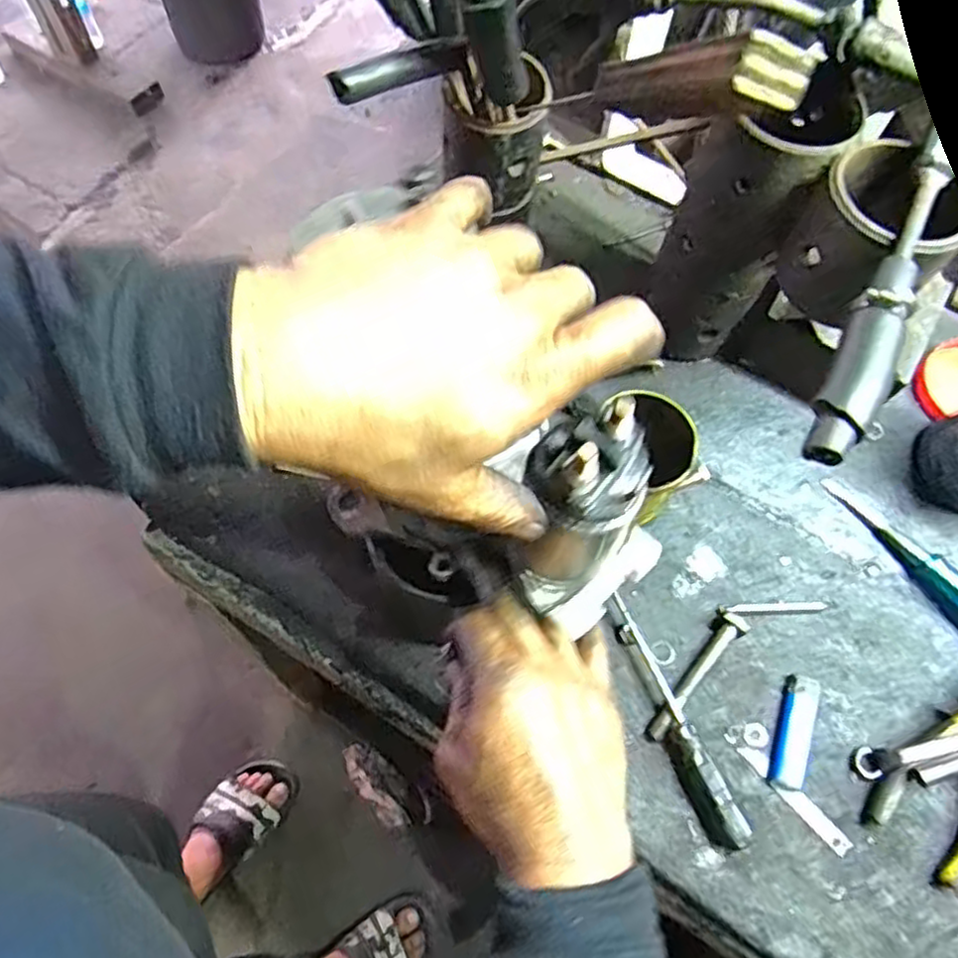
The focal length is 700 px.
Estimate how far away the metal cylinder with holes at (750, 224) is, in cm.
53.4
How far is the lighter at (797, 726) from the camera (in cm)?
51.7
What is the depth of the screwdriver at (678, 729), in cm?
51.2
